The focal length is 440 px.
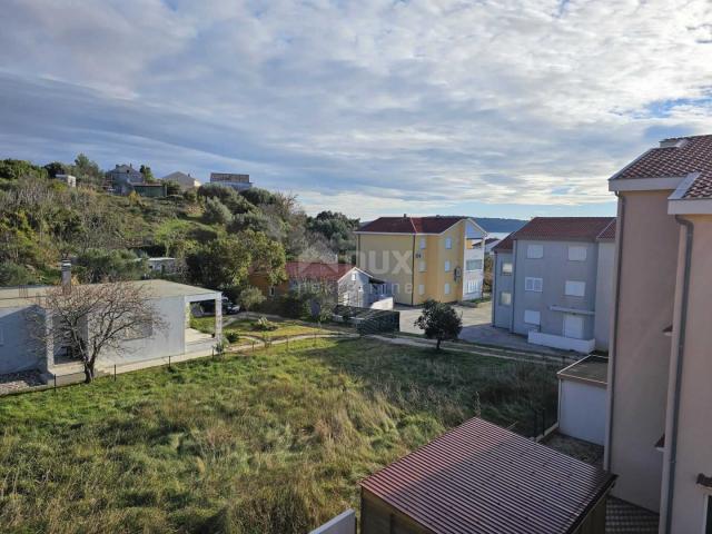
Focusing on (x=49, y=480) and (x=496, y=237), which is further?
(x=496, y=237)

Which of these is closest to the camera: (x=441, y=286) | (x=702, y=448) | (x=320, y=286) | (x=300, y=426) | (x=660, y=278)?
(x=702, y=448)

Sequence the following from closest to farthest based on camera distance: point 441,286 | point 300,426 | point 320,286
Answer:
point 300,426 → point 320,286 → point 441,286

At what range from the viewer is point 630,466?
30.0 ft

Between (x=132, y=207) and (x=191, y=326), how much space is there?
36297mm

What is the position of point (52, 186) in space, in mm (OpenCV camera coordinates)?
(-32860, -8742, 47250)

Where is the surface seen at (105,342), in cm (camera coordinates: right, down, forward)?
(-928, 278, 1612)

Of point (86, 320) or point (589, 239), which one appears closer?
point (86, 320)

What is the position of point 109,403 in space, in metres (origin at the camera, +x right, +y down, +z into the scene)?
(-7.49, 4.14, 13.25)

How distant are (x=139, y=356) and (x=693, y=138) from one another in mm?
20045

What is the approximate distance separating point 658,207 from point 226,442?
35.3ft

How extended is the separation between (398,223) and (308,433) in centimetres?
3263

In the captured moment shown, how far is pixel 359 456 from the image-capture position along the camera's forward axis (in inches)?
401

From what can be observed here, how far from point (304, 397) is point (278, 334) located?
11.4 m

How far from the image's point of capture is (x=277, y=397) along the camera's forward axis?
13781 mm

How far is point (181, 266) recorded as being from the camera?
34781 mm

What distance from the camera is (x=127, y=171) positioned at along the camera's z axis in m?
76.1

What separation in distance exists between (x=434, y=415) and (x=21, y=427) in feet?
36.5

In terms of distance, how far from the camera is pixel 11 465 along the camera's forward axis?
922 cm

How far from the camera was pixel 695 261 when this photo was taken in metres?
6.53

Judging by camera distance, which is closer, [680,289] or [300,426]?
[680,289]

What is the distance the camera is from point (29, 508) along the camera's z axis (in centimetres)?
777

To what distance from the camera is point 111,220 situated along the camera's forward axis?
141ft
